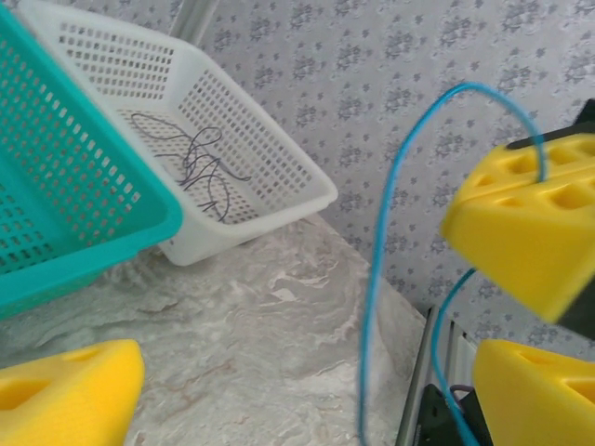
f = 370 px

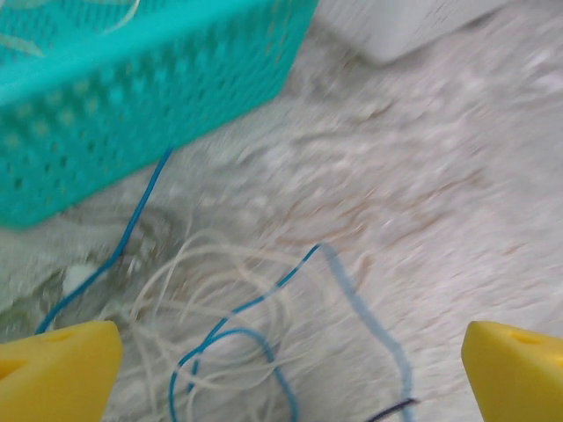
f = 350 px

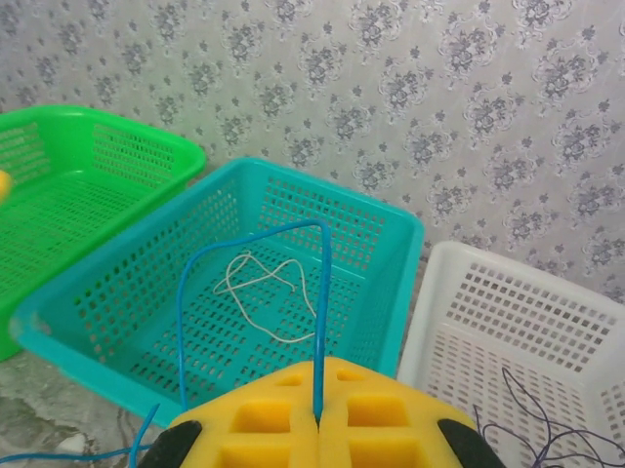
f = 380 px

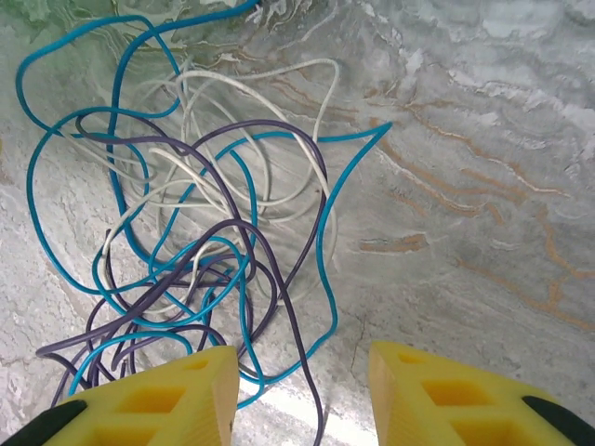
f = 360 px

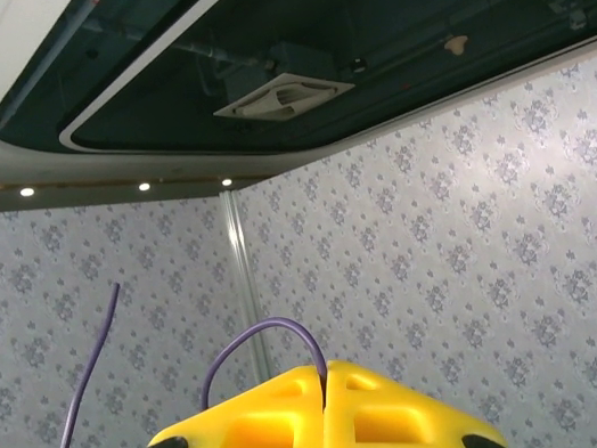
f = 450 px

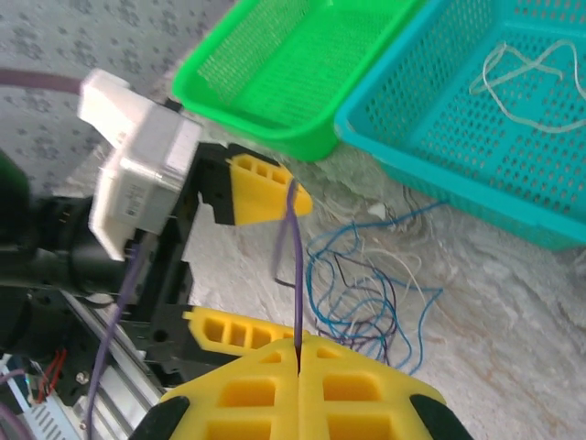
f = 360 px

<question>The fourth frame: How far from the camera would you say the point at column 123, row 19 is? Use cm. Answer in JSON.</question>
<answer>{"value_cm": 19.6}</answer>
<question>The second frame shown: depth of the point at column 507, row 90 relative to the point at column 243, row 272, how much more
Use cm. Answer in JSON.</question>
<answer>{"value_cm": 8.2}</answer>
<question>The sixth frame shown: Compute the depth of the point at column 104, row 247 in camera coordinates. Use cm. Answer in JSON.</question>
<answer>{"value_cm": 18.8}</answer>
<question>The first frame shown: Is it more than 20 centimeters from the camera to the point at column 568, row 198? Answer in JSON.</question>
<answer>{"value": false}</answer>
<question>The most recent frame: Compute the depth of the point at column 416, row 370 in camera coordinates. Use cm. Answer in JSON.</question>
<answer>{"value_cm": 32.2}</answer>
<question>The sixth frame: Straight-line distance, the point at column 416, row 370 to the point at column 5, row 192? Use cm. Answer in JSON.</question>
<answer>{"value_cm": 32.7}</answer>
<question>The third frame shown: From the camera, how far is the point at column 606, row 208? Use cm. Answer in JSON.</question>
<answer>{"value_cm": 50.6}</answer>
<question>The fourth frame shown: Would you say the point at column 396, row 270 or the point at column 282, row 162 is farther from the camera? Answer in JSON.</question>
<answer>{"value": "point at column 282, row 162"}</answer>
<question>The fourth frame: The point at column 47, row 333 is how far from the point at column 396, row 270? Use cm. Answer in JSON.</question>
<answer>{"value_cm": 18.0}</answer>
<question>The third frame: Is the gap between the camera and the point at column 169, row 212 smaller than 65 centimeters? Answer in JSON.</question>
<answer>{"value": true}</answer>
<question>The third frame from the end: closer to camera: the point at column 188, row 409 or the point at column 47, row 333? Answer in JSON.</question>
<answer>{"value": "point at column 188, row 409"}</answer>
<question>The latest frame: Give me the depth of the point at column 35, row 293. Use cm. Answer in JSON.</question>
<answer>{"value_cm": 47.8}</answer>
